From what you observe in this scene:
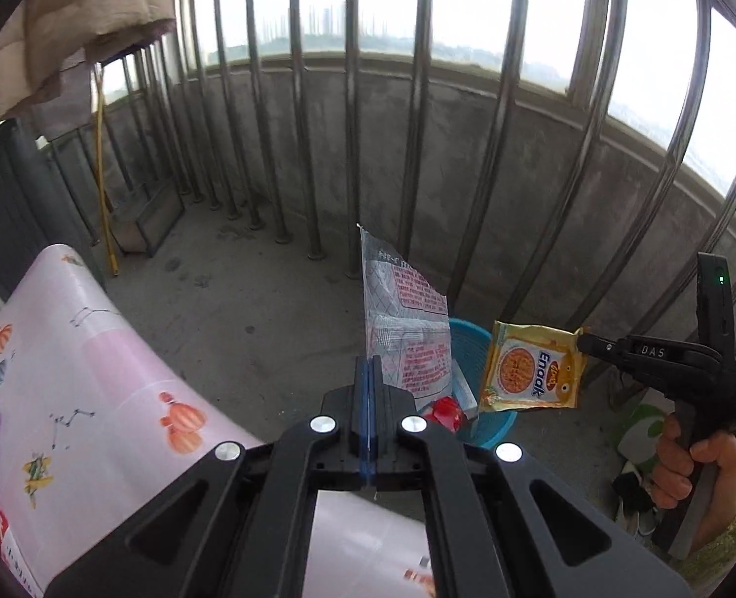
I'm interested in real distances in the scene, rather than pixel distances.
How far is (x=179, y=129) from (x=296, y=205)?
64.8cm

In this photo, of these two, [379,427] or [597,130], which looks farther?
[597,130]

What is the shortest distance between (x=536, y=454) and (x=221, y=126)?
4.261 ft

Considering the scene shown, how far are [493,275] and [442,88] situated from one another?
19.04 inches

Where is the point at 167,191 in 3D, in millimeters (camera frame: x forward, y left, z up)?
(1004, 836, 444)

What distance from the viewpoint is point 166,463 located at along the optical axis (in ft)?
0.455

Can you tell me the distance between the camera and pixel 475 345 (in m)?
0.521

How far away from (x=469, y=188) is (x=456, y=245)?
173 mm

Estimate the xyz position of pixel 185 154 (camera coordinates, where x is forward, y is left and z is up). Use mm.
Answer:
(996, 767, 602)

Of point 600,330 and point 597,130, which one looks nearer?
point 597,130

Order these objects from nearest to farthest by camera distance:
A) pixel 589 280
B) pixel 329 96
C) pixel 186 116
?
pixel 589 280, pixel 329 96, pixel 186 116

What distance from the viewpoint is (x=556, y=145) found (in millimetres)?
451

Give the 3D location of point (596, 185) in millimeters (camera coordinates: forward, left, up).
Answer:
(447, -459, 225)

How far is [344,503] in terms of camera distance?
0.498 ft

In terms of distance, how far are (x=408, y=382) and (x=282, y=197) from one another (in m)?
0.917

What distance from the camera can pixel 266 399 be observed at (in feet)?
2.088

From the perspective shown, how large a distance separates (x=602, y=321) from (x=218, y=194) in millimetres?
1416

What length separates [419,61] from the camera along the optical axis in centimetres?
37.9

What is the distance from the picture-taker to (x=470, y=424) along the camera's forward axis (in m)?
0.465

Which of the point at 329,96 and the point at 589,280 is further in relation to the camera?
the point at 329,96

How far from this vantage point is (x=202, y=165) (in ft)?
3.257

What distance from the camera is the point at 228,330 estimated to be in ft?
2.464

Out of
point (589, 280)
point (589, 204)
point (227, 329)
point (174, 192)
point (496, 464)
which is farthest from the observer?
point (174, 192)
